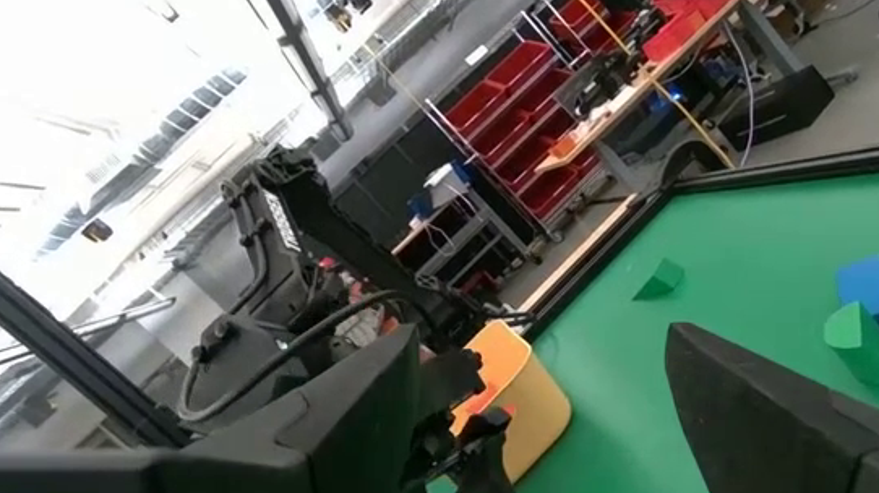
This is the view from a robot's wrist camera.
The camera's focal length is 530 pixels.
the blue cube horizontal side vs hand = right
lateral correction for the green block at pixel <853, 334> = right
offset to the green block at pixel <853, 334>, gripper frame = right by 19.0 cm, down by 8.7 cm, forward by 15.7 cm
